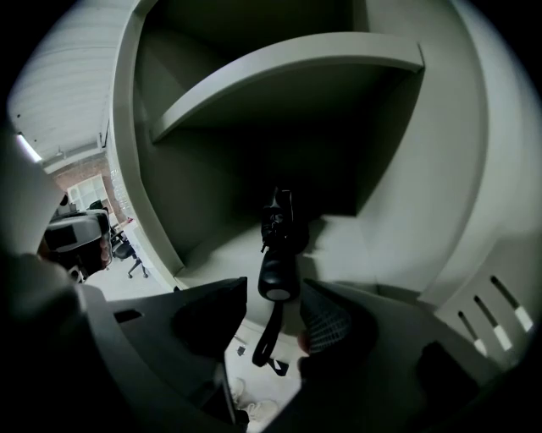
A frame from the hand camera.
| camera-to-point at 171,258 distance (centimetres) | 15 |
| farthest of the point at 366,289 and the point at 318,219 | point at 318,219 |
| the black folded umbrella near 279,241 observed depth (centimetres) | 15 |
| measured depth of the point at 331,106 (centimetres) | 15 |
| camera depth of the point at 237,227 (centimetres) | 27 |
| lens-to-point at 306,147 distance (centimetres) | 36 |
